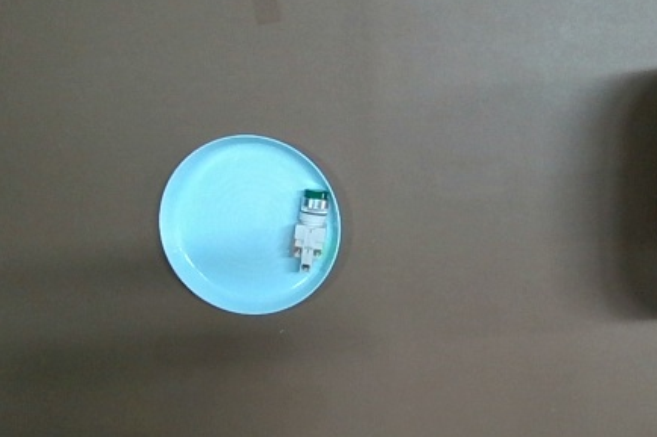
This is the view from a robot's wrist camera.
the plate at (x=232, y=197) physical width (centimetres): 18.5
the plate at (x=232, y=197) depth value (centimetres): 60.3
